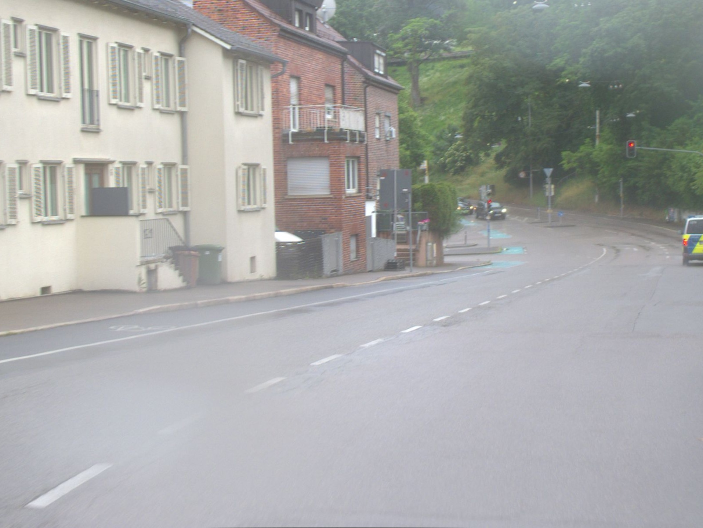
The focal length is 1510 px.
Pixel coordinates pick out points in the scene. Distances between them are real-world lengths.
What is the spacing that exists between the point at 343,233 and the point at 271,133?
6.88 m

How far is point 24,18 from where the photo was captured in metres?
30.2

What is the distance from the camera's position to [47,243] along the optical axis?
102 ft

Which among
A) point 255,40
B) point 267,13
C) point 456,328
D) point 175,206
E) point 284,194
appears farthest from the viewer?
point 267,13

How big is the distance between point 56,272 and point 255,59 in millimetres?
11899

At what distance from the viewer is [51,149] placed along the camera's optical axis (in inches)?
1240

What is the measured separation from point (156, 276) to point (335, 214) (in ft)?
59.6

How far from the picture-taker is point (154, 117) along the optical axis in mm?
37575

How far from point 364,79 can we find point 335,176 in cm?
1564

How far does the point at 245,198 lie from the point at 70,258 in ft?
30.2

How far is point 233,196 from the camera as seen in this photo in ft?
133

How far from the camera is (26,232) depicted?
1192 inches

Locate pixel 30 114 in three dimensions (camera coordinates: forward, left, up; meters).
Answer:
(30.58, 6.54, 3.02)

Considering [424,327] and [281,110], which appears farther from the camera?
[281,110]

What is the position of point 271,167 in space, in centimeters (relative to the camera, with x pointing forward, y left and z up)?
(4353, 231, 276)

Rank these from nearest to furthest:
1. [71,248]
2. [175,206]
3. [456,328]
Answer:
[456,328], [71,248], [175,206]

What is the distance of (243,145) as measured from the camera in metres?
41.0

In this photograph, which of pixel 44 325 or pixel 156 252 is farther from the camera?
pixel 156 252

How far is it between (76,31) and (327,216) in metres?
19.6

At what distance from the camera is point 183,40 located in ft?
130

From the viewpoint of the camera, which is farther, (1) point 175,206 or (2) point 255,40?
(2) point 255,40

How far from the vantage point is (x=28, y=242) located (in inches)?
1196

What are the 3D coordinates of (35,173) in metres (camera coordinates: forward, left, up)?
(30.99, 6.52, 1.86)
